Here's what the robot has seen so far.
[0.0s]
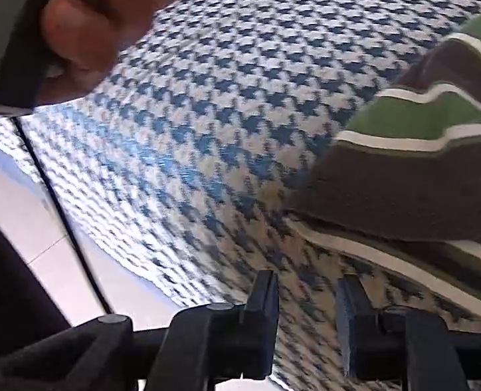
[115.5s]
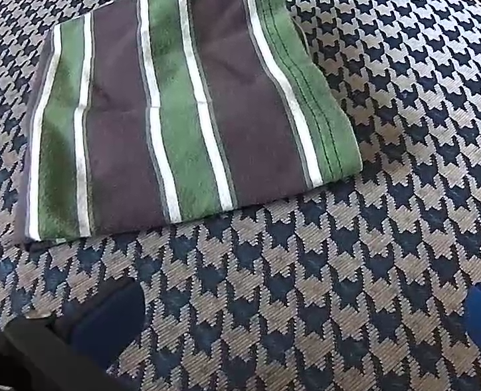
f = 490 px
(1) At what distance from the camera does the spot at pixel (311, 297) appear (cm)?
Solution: The camera is 23.3 centimeters from the spot at pixel (311, 297).
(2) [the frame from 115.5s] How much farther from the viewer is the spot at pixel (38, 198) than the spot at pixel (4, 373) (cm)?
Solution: 17.6 centimeters farther.
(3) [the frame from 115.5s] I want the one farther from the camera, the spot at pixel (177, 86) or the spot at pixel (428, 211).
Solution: My answer is the spot at pixel (177, 86).
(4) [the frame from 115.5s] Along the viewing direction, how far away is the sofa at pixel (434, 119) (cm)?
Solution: 29.8 centimeters or so.
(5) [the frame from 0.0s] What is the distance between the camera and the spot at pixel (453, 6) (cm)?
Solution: The camera is 31.8 centimeters from the spot at pixel (453, 6).
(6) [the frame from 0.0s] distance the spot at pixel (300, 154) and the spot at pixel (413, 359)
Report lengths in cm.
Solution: Roughly 18.0 centimeters in a straight line.
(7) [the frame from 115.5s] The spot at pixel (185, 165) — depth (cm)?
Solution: That's 26.8 centimeters.
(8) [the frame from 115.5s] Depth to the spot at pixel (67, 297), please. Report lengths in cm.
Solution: The depth is 23.9 centimeters.
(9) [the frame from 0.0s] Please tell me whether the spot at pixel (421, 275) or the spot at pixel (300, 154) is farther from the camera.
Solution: Looks like the spot at pixel (300, 154).
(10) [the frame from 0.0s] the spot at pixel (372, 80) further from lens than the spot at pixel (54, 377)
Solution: Yes
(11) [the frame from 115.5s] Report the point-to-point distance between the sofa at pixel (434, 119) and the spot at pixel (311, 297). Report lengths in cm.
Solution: I get 14.8 centimeters.
